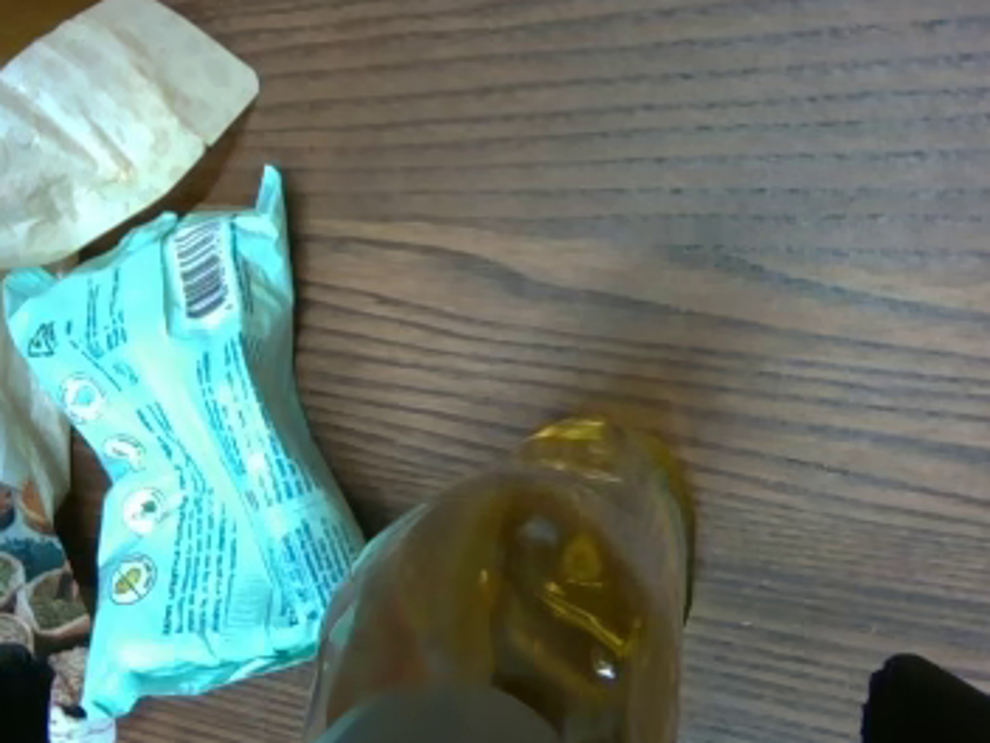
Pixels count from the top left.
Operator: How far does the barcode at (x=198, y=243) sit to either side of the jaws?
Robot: My estimate is 7.0 centimeters left.
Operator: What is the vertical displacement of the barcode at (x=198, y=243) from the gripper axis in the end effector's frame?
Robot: Nudge it 0.6 centimeters up.
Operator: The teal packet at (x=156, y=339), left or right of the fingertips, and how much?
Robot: About 7.7 centimeters left.
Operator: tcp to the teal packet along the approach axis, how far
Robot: Approx. 12.4 centimeters.
